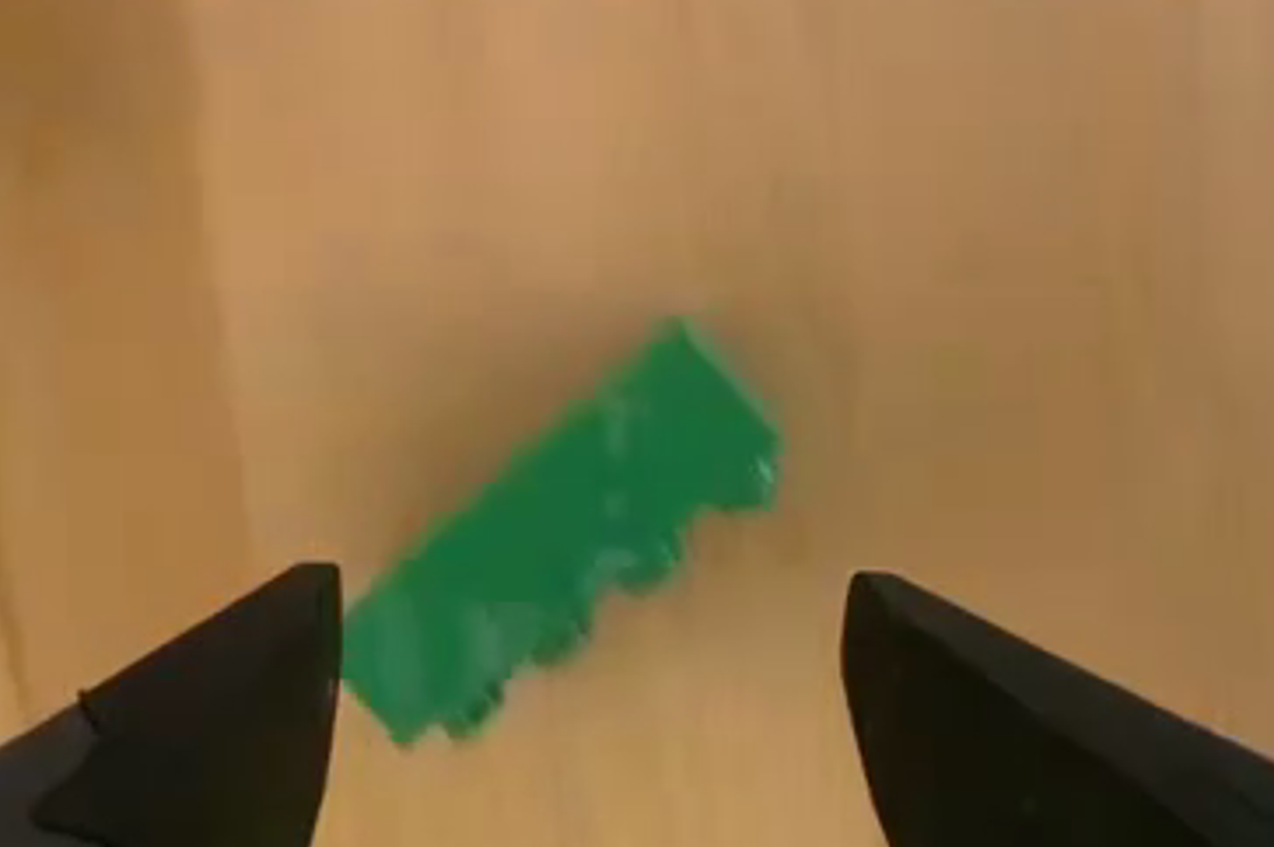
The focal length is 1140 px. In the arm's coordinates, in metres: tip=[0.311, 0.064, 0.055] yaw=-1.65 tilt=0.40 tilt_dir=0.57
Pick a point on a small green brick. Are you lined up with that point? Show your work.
Small green brick: pixel (558, 526)
Going straight down, the gripper lands at: (657, 550)
Error right in the image: about -0.013 m
Error up in the image: about 0.003 m
Image right, in the arm's axes = (cos(yaw), sin(yaw)) = (cos(-1.65), sin(-1.65)) = (-0.079, -0.997)
Image up, in the arm's axes = (-sin(yaw), cos(yaw)) = (0.997, -0.079)
Move = error right * image right + error up * image up = -0.013 * (-0.079, -0.997) + 0.003 * (0.997, -0.079) = (0.004, 0.013) m
New position = tip + move = (0.311, 0.064) + (0.004, 0.013) = (0.315, 0.077) m
Length of the move = sqrt(0.004^2 + 0.013^2) = 0.014 m
Lined up (within 0.02 m)? 0.014 < 0.02, so yes
